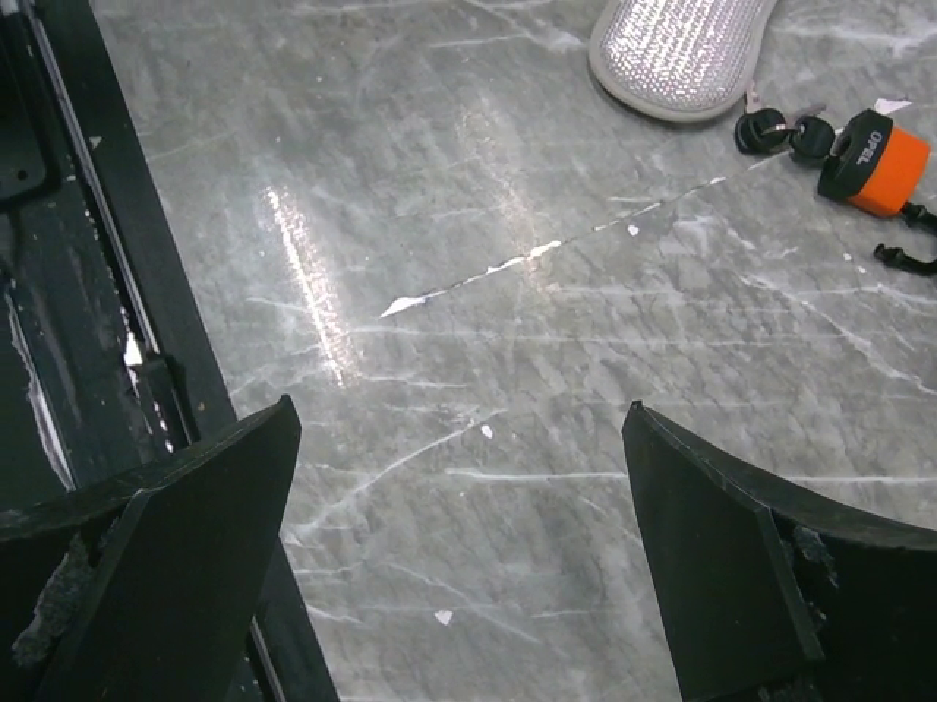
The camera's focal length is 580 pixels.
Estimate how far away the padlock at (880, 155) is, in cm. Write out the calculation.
True size ≈ 4.4 cm
Edge pixels: (855, 204), (896, 127)
Size in the image = √((896 − 855)² + (204 − 127)²) = 87 px
Depth = focal length × true size / size in the image = 580 × 4.4 / 87 = 29.3 cm
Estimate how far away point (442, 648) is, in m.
0.320
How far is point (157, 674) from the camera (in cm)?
8.7
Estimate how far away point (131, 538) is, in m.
0.080
